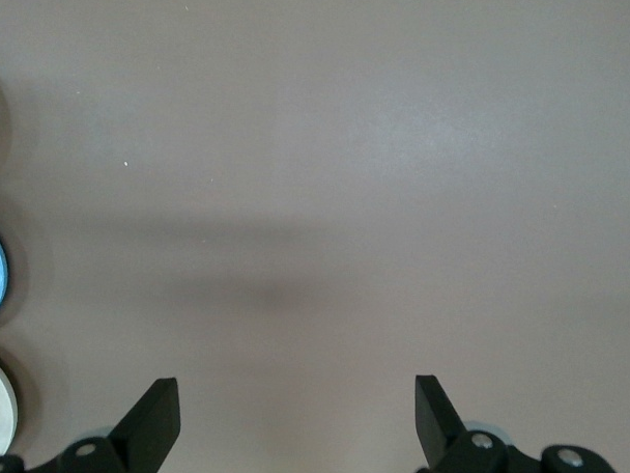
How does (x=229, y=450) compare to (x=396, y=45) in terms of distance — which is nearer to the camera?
(x=396, y=45)

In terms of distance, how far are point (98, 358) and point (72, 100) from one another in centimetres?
36.4

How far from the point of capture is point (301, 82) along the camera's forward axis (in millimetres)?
507

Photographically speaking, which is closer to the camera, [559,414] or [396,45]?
[396,45]

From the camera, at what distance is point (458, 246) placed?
0.521 metres

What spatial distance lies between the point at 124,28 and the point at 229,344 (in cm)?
44.1

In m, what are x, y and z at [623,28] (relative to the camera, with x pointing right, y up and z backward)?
(0.366, 0.247, -0.465)

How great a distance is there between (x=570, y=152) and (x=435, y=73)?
196 millimetres

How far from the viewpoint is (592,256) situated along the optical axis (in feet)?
1.667

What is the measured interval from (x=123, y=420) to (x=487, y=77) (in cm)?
52.0

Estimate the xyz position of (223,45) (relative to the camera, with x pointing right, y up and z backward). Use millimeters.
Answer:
(-116, 242, -508)

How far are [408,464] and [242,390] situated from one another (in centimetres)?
26.4

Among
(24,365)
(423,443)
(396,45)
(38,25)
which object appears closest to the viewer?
(423,443)

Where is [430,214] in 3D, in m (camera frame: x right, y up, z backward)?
(0.150, 0.029, -0.518)

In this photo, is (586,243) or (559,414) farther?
(559,414)

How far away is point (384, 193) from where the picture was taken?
0.519 m

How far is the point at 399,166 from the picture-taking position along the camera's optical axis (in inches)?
20.16

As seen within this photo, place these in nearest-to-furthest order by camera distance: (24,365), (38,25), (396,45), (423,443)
(423,443) < (396,45) < (38,25) < (24,365)

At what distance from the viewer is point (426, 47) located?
19.19 inches

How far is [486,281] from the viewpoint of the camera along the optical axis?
52.5 cm

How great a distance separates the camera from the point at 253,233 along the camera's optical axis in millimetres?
542

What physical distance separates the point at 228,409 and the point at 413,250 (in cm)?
35.2

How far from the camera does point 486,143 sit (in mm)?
499
